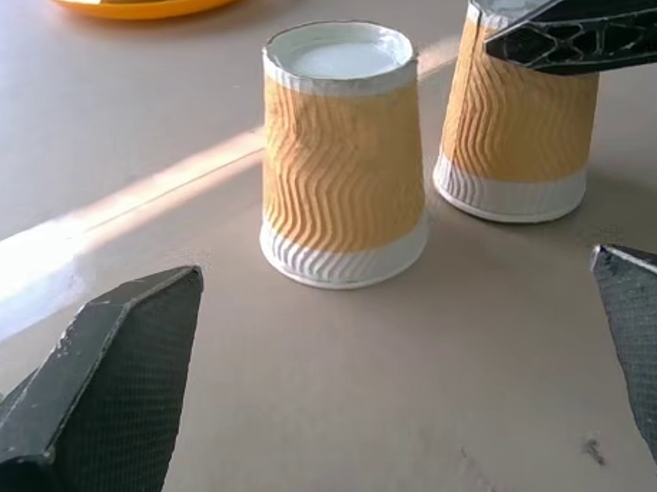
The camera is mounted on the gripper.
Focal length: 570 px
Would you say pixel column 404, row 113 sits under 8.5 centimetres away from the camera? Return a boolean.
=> false
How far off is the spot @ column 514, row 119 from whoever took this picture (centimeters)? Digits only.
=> 24.0
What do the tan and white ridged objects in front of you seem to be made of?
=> They seem to be made of paper or cardboard.
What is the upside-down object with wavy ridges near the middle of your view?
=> A disposable cup
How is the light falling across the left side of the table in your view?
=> A bright streak of light runs diagonally across the left side of the table.
